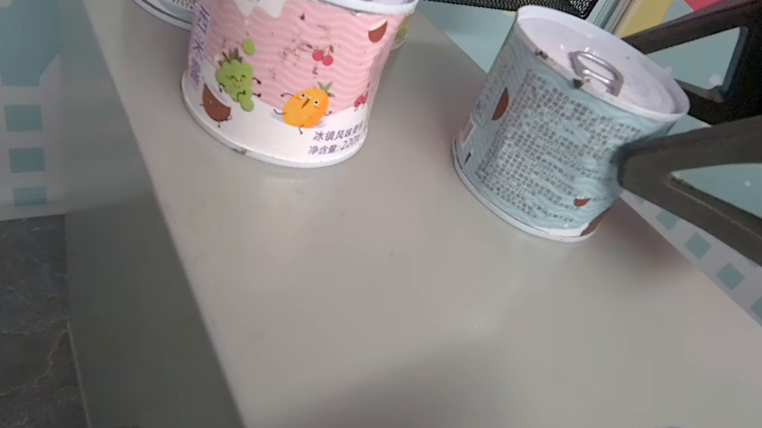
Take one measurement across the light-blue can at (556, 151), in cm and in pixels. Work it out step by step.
Actual span ~ 8.8 cm
Opposite edges: (519, 227), (615, 36)
Apparent span = sqrt((615 - 519)**2 + (227 - 36)**2) = 214 px
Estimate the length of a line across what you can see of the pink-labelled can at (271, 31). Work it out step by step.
Actual span ~ 6.3 cm
Opposite edges: (196, 2), (381, 73)
Apparent span = sqrt((381 - 196)**2 + (73 - 2)**2) = 198 px
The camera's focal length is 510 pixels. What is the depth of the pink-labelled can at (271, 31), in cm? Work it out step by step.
Depth = focal length * actual span / apparent span = 510 * 6.3 / 198 = 16.2 cm
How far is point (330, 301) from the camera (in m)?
0.146
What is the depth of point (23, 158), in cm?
53.4
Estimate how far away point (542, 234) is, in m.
0.206
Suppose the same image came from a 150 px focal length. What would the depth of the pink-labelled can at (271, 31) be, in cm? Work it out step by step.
Depth = focal length * actual span / apparent span = 150 * 6.3 / 198 = 4.8 cm
